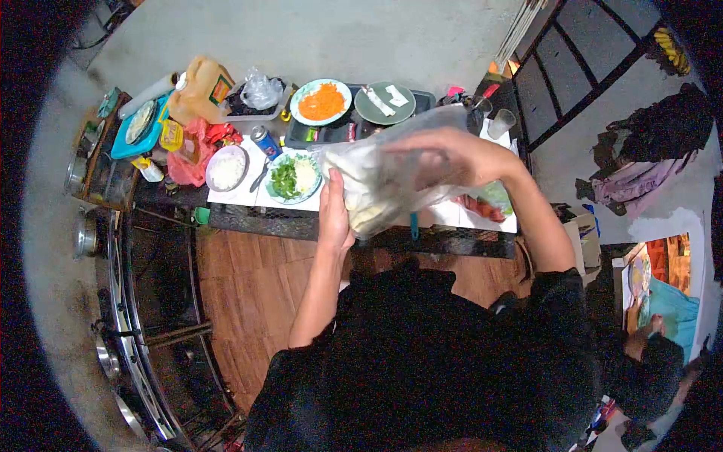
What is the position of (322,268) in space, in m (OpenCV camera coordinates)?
(-0.087, 0.065, 0.361)

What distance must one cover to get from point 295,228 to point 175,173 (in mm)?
604

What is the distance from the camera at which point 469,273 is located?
1507 millimetres

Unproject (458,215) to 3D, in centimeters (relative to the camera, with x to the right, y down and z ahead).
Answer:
(29.3, -4.3, 79.8)

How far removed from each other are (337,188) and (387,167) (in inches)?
3.19

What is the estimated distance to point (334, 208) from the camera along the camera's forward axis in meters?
0.33

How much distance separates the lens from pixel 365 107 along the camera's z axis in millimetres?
717

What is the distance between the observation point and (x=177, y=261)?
1.25m

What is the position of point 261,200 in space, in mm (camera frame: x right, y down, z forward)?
(-420, -100, 772)

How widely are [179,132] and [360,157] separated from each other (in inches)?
34.72

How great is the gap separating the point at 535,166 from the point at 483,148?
1.87 metres

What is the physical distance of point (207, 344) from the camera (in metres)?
1.24

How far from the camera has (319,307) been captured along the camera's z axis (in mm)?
376

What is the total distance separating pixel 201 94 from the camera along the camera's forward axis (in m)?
0.58

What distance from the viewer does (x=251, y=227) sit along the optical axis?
77.6cm

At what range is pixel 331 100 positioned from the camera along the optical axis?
2.351ft
